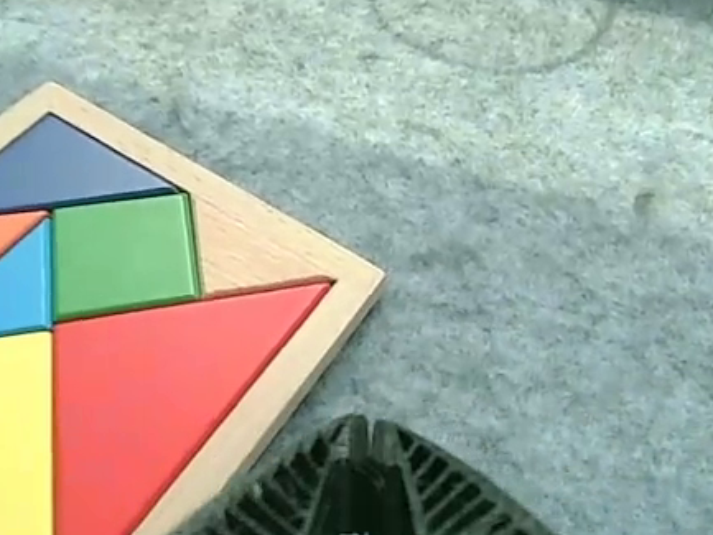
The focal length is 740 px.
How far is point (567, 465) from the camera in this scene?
0.18 metres

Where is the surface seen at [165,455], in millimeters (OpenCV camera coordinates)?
(-42, 42, 169)

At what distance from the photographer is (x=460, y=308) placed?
0.20 m

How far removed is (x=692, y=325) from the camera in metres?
0.20

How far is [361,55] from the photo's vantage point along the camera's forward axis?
256 millimetres

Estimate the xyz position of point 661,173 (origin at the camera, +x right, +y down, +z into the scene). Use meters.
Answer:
(0.097, -0.030, 0.230)

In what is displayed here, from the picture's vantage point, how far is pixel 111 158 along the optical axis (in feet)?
0.71

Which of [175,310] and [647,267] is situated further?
[647,267]

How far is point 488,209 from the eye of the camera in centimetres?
22.1

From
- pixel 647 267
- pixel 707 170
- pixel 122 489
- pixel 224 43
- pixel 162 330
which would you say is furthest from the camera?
pixel 224 43

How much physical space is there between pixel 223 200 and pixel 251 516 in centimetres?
12.1

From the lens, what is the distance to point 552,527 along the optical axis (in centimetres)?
16.9

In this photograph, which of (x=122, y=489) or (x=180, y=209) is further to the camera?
(x=180, y=209)

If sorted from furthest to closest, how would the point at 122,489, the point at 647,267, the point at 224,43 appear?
the point at 224,43, the point at 647,267, the point at 122,489

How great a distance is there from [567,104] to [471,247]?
0.07 meters

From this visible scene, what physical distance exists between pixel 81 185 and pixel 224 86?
60 mm

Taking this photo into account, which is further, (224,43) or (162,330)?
(224,43)

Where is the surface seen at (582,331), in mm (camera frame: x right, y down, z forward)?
(62, 18, 199)

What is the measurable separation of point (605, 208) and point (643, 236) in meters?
0.01

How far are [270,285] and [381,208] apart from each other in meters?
0.04

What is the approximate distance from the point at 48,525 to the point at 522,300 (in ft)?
0.42

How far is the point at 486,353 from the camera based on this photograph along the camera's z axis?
194mm

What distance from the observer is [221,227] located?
0.20 m
